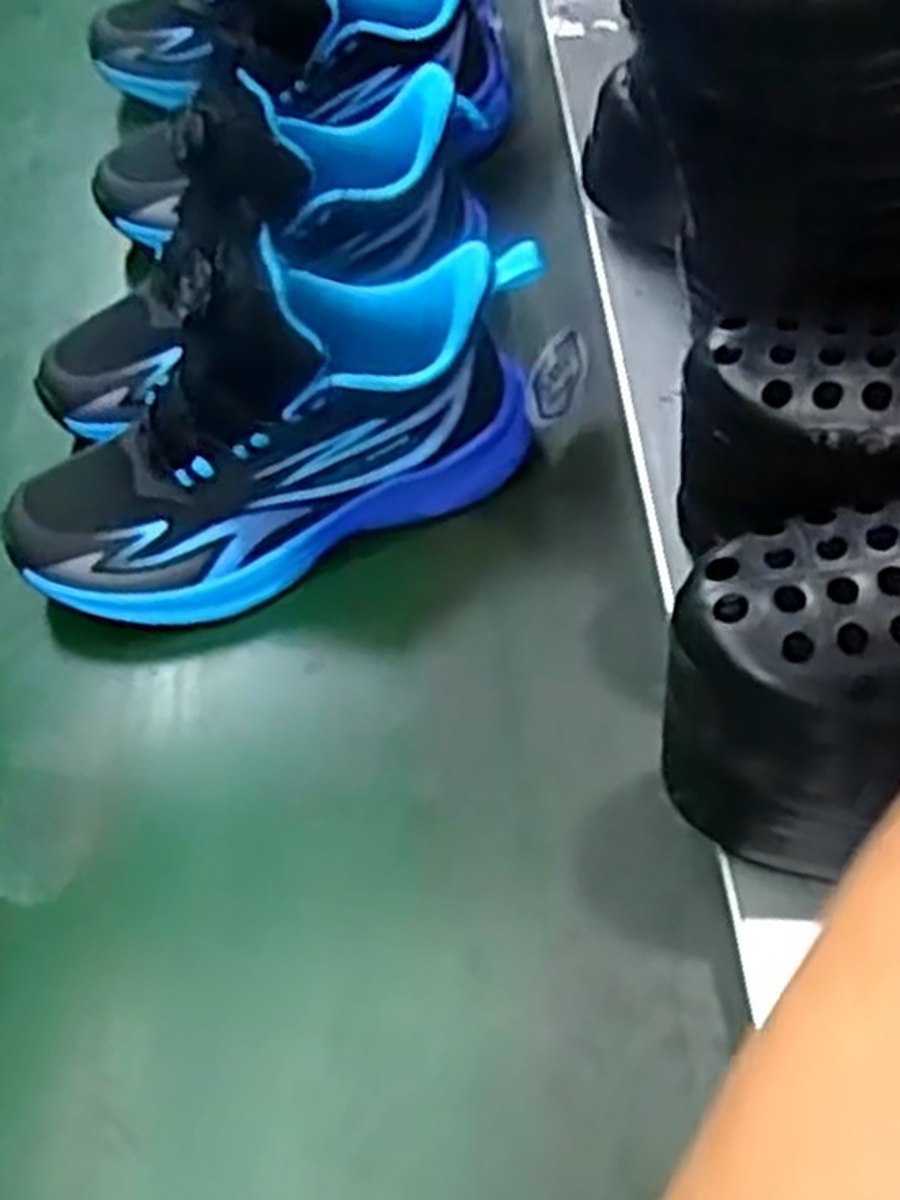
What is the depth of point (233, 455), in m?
0.513
